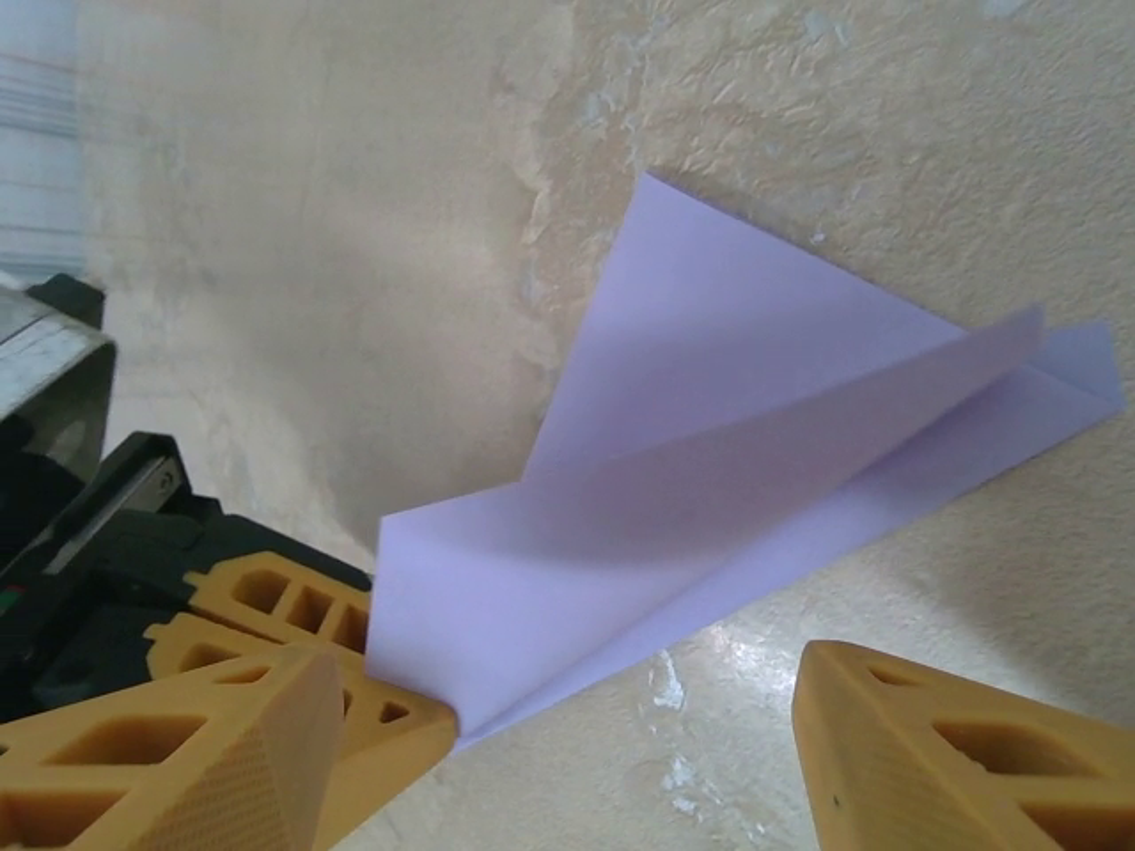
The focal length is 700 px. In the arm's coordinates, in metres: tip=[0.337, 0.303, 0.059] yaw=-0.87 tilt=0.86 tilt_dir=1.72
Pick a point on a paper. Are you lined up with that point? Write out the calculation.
Paper: pixel (758, 412)
Where the gripper would land if lowered vertically: (746, 598)
Gap right in the image ≈ 0.002 m
Gap up in the image ≈ 0.034 m
Image right, in the arm's axes = (cos(yaw), sin(yaw)) = (cos(-0.87), sin(-0.87)) = (0.645, -0.764)
Image up, in the arm's axes = (-sin(yaw), cos(yaw)) = (0.764, 0.645)
Move = gap right · image right + gap up · image up = 0.002 · (0.645, -0.764) + 0.034 · (0.764, 0.645) = (0.027, 0.020) m
New position = tip + move = (0.337, 0.303) + (0.027, 0.020) = (0.364, 0.323) m
Length of the move = √(0.027² + 0.020²) = 0.034 m
Lined up (within 0.02 m)? 0.034 ≥ 0.02, so no
